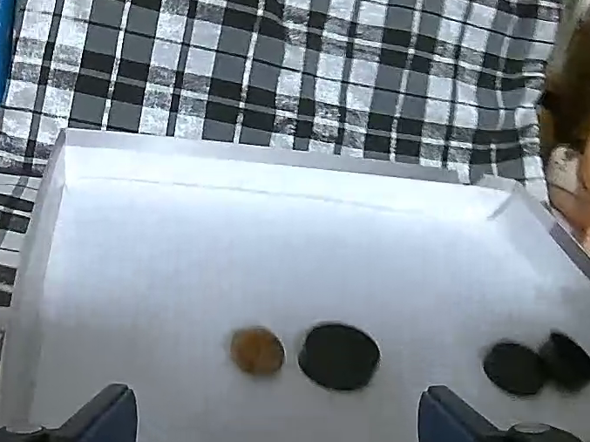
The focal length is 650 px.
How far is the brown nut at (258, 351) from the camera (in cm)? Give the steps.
True size ≈ 2.3 cm
Edges: (229, 351), (284, 351)
Apparent size = 284 - 229 = 55 px
Distance = focal length × true size / apparent size = 650 × 2.3 / 55 = 27.2 cm
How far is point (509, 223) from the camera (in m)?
0.426
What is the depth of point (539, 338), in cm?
33.1
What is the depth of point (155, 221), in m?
0.350
